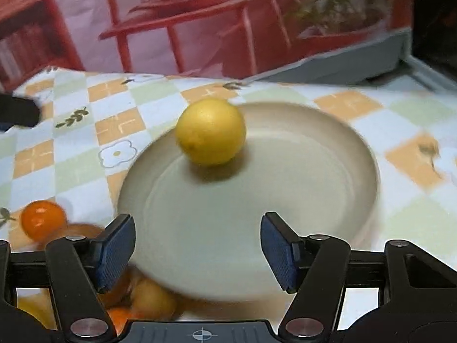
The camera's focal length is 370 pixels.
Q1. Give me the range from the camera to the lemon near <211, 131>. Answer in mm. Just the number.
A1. 290

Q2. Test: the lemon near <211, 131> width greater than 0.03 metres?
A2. Yes

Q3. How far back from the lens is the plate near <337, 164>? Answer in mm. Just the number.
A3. 275

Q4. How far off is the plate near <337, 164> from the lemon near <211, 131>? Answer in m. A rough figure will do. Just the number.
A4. 0.10

